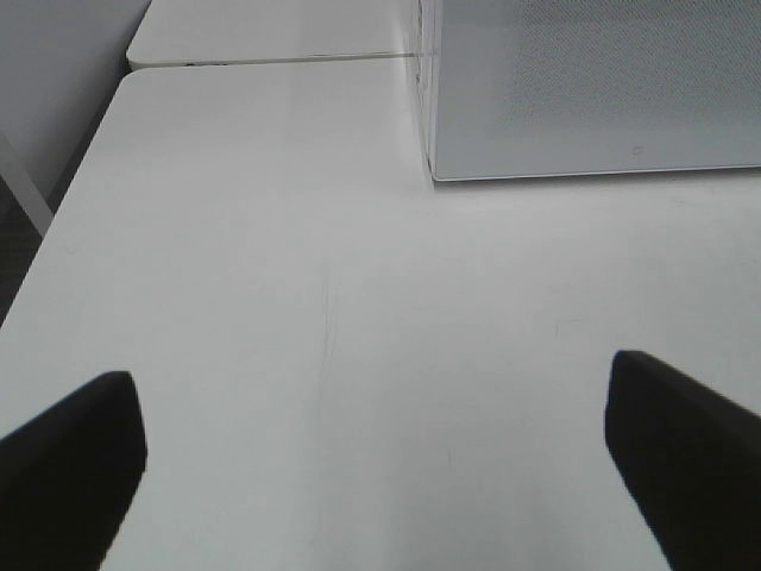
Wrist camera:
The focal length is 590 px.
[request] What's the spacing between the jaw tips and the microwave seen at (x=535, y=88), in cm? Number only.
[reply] 39.5
